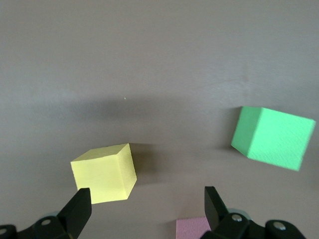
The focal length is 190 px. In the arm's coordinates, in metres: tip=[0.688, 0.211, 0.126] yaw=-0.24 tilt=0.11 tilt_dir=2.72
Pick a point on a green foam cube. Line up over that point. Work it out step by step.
Green foam cube: at (272, 137)
Going straight down, the gripper lands at: (161, 152)
Error right in the image ~ 0.132 m
Error up in the image ~ 0.034 m
Image right, in the arm's axes = (cos(yaw), sin(yaw)) = (cos(-0.24), sin(-0.24)) = (0.971, -0.238)
Image up, in the arm's axes = (-sin(yaw), cos(yaw)) = (0.238, 0.971)
Move = error right * image right + error up * image up = 0.132 * (0.971, -0.238) + 0.034 * (0.238, 0.971) = (0.136, 0.002) m
Goal = tip + move = (0.688, 0.211) + (0.136, 0.002) = (0.824, 0.213) m
Length of the move = sqrt(0.136**2 + 0.002**2) = 0.136 m
Lined up before the move (within 0.02 m)? 0.136 >= 0.02, so no
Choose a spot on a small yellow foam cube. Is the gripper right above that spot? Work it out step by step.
Small yellow foam cube: at (104, 173)
Going straight down, the gripper lands at: (161, 152)
Error right in the image ~ -0.066 m
Error up in the image ~ -0.013 m
Image right, in the arm's axes = (cos(yaw), sin(yaw)) = (cos(-0.24), sin(-0.24)) = (0.971, -0.238)
Image up, in the arm's axes = (-sin(yaw), cos(yaw)) = (0.238, 0.971)
Move = error right * image right + error up * image up = -0.066 * (0.971, -0.238) + (-0.013) * (0.238, 0.971) = (-0.067, 0.003) m
Goal = tip + move = (0.688, 0.211) + (-0.067, 0.003) = (0.621, 0.214) m
Length of the move = sqrt((-0.067)**2 + 0.003**2) = 0.067 m
Lined up (within 0.02 m)? 0.067 >= 0.02, so no
